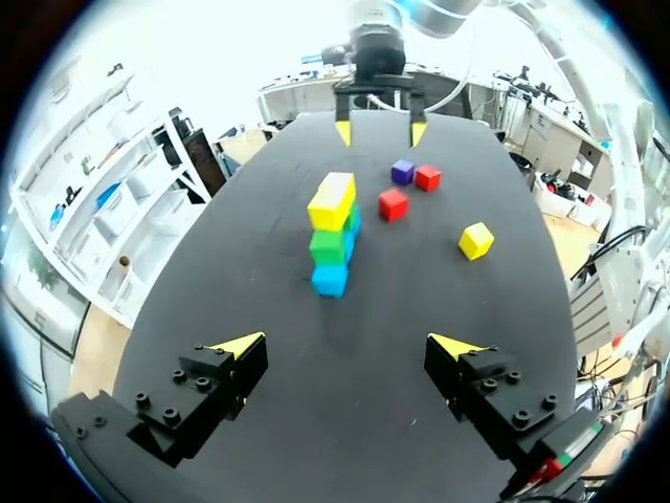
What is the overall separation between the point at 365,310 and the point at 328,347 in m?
0.057

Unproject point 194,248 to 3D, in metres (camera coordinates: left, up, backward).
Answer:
(0.277, 0.014, -0.337)

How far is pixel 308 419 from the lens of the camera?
6.71 inches

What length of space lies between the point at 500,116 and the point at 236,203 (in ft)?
8.922

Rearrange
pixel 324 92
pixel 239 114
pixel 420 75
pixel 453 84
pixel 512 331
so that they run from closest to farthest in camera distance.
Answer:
1. pixel 512 331
2. pixel 453 84
3. pixel 420 75
4. pixel 239 114
5. pixel 324 92

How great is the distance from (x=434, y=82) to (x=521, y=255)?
1223 mm

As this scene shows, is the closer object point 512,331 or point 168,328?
point 512,331

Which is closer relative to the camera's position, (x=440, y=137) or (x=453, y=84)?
(x=440, y=137)

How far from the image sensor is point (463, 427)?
0.463 feet

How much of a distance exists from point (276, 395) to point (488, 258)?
305mm

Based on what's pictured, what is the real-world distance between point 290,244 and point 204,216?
242 millimetres

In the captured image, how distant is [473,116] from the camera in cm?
193.1

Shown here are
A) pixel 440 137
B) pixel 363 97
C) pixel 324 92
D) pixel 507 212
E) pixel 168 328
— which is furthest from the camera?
pixel 324 92

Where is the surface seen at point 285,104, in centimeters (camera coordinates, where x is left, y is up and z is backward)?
(90.6, 230.7, -268.3)

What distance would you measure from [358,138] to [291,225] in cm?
31.9

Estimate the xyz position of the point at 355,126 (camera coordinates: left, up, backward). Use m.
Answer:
(-0.030, 0.376, -0.559)

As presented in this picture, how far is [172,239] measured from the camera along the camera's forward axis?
4.245 feet

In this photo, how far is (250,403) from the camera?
18.2 centimetres

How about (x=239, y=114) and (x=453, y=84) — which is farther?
(x=239, y=114)

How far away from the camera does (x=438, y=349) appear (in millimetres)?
89

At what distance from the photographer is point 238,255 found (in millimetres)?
311

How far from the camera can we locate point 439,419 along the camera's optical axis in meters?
0.153

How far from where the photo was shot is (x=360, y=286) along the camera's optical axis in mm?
255
